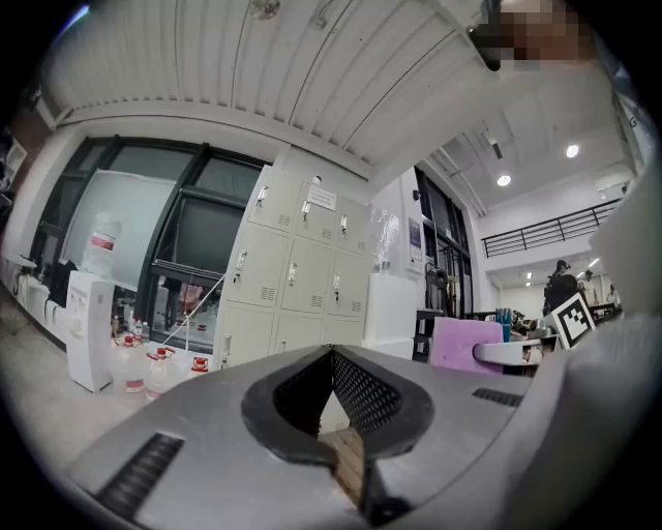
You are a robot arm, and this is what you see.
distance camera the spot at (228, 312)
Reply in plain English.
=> About 69.9 cm.
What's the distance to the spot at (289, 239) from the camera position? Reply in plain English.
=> Looks like 92.0 cm.
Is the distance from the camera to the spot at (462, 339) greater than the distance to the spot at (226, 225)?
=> No.
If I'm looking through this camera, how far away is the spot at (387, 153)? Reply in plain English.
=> Approximately 171.2 cm.
